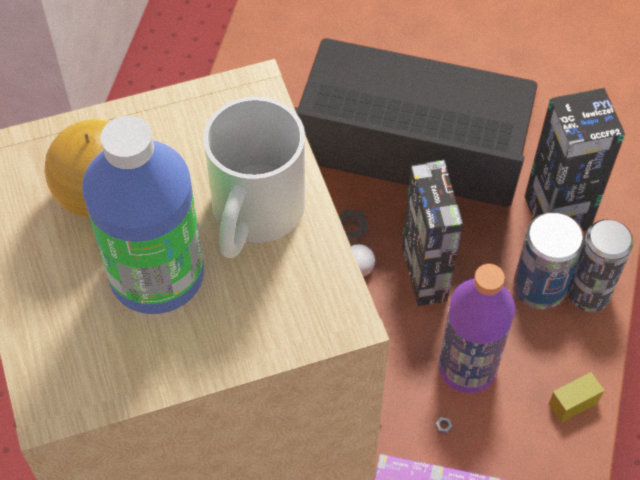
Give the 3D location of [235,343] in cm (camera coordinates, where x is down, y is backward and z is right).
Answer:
(7.1, -83.8, -5.8)

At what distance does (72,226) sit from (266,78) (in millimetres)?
193

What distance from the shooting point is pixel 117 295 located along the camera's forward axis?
849 millimetres

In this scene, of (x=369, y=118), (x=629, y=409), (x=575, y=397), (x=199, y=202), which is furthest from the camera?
(x=629, y=409)

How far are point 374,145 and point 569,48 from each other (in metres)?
0.407

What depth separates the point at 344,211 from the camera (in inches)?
60.63

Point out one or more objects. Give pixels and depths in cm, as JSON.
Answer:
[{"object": "bottle", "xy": [144, 218], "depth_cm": 75.2}]

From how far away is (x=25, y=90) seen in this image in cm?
250.7

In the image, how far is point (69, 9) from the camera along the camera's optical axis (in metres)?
2.395

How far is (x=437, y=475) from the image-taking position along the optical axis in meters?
1.334

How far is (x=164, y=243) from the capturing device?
0.778 metres

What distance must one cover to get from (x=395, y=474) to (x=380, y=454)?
0.091 feet

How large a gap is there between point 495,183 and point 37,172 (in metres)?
0.710

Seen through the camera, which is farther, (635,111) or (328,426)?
(635,111)

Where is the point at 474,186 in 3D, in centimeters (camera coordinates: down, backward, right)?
(-6.6, -151.6, 19.1)

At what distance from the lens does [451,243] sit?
1.377 meters

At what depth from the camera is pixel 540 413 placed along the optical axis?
142.0cm

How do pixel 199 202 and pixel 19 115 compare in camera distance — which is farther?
pixel 19 115
